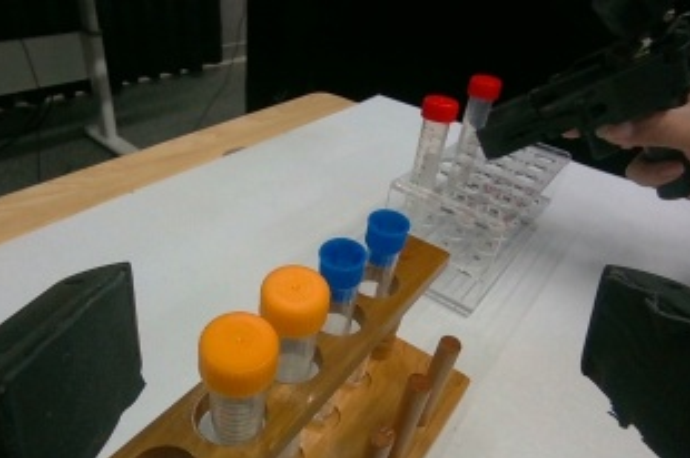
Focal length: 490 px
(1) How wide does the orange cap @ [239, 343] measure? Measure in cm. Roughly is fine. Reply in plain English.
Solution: The breadth of the orange cap @ [239, 343] is about 2 centimeters.
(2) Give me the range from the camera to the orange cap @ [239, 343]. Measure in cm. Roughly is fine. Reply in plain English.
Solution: From the viewpoint of this photo, the orange cap @ [239, 343] is 12 centimeters away.
